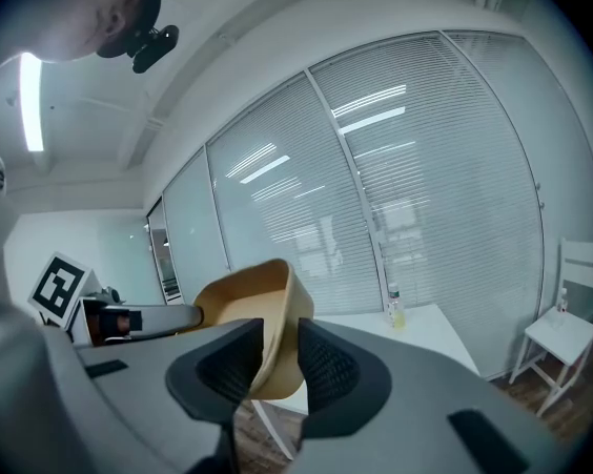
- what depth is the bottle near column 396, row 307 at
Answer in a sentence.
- That's 57.2 cm.
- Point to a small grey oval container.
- I can't answer that: there isn't a small grey oval container in the photo.
